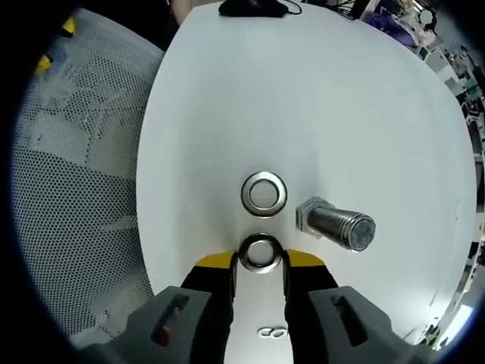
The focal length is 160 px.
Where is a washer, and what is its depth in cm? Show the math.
Pixel: (260, 211)
Opposite edges: (264, 171), (264, 217)
Size in the image = 217 - 171 = 46 px
Real size ≈ 3.7 cm
Distance = focal length * real size / size in the image = 160 * 3.7 / 46 = 12.9 cm
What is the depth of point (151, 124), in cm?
13.8
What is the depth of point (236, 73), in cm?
14.1
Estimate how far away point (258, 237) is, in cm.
12.4
